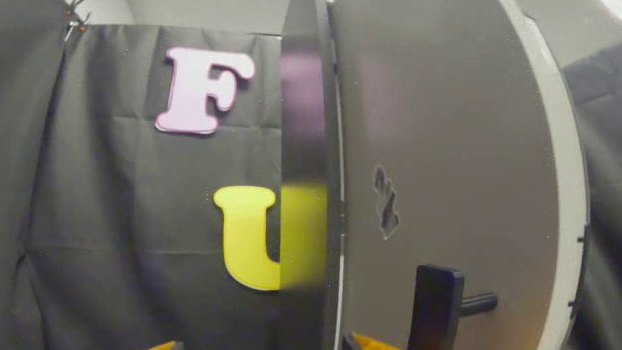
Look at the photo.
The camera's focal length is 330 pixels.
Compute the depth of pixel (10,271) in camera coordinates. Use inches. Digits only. 17.7
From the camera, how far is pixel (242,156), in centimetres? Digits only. 87.8
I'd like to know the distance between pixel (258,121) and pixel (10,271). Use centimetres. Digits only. 82.2
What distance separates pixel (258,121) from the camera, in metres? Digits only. 0.921
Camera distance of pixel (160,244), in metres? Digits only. 0.723
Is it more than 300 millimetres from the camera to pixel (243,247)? Yes.
